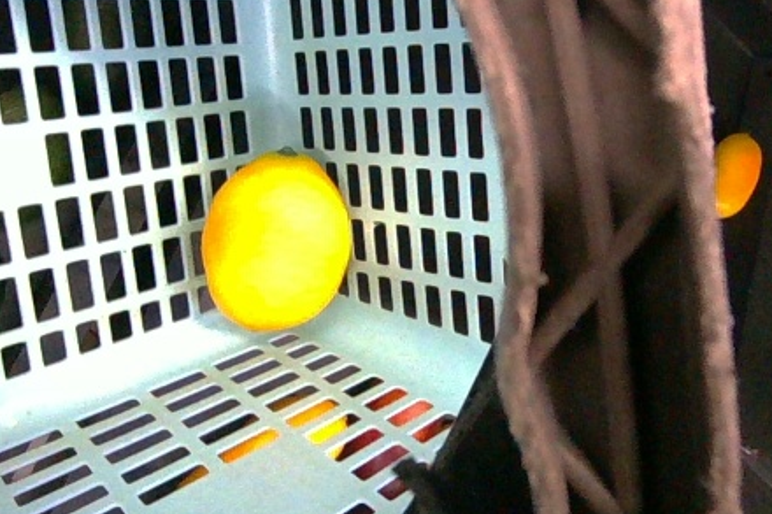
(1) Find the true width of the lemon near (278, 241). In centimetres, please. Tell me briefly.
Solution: The lemon near (278, 241) is approximately 6.3 cm in width.
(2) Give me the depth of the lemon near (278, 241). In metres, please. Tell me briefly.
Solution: Along the camera's viewing axis, the lemon near (278, 241) is 0.296 m out.
